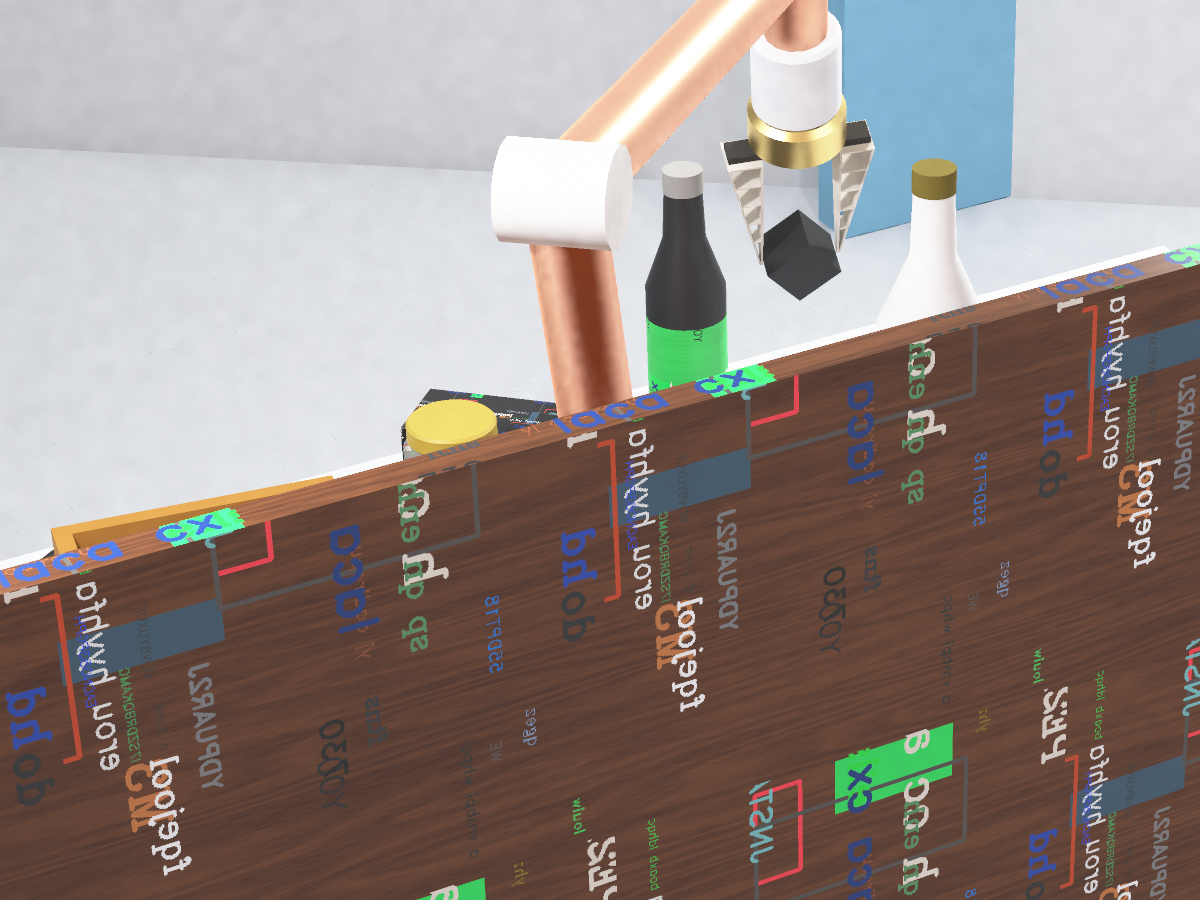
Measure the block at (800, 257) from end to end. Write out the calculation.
Actual span ≈ 5.5 cm
Edges: (777, 224), (820, 285)
Span in pixels = √((820 − 777)² + (285 − 224)²) = 75 px
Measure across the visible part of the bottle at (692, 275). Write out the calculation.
Actual span ≈ 5.4 cm
Edges: (648, 277), (722, 275)
Span in pixels = √((722 − 648)² + (277 − 275)²) = 74 px
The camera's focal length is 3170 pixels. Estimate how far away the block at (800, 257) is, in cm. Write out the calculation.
Distance = focal length × actual span / span in pixels = 3170 × 5.5 / 75 = 232.5 cm
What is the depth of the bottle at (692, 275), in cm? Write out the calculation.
Distance = focal length × actual span / span in pixels = 3170 × 5.4 / 74 = 231.3 cm
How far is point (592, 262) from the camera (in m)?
1.705
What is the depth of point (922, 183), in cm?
210.6
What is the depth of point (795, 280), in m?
2.323
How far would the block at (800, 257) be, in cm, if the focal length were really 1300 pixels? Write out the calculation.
Distance = focal length × actual span / span in pixels = 1300 × 5.5 / 75 = 95.3 cm
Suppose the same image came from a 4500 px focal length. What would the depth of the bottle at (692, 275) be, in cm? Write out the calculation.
Distance = focal length × actual span / span in pixels = 4500 × 5.4 / 74 = 328.4 cm
